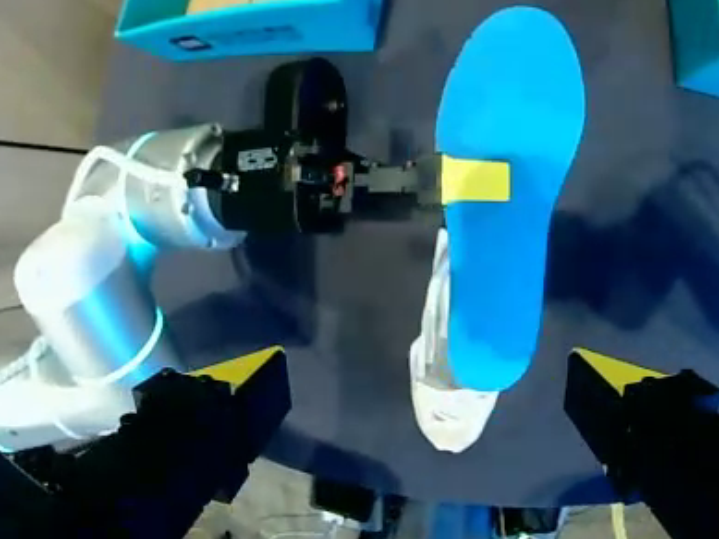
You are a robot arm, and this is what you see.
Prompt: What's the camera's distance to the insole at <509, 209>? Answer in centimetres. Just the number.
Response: 20.3

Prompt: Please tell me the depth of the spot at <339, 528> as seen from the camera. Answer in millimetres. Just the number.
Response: 1570

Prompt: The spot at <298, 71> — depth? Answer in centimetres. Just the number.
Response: 21.1

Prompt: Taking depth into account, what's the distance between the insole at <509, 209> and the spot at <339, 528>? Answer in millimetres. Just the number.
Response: 1888

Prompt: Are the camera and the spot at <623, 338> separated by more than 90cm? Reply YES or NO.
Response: NO.

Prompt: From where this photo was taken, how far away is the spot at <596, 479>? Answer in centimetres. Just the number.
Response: 45.4

